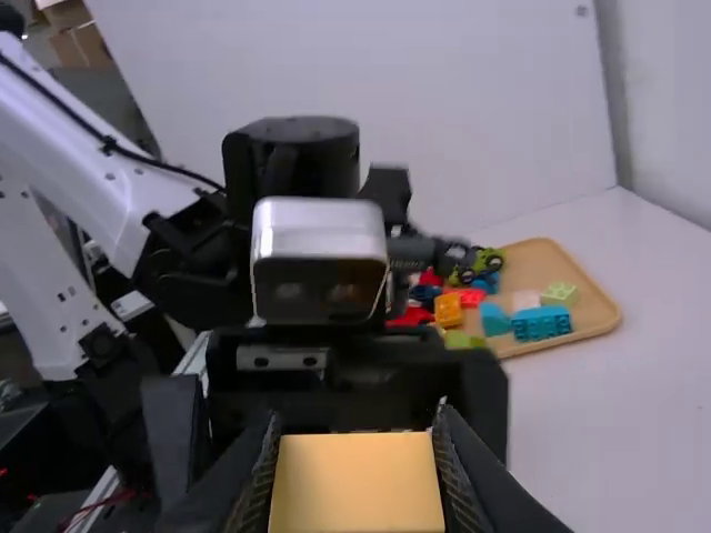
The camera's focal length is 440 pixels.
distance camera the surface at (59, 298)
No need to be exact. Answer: around 36 cm
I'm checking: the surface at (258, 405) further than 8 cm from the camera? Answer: yes
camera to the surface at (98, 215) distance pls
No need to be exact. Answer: around 26 cm
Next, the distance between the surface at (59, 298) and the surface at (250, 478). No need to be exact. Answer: around 38 cm
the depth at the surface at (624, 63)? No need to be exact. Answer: around 71 cm
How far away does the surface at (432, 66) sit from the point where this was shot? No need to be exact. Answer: around 73 cm
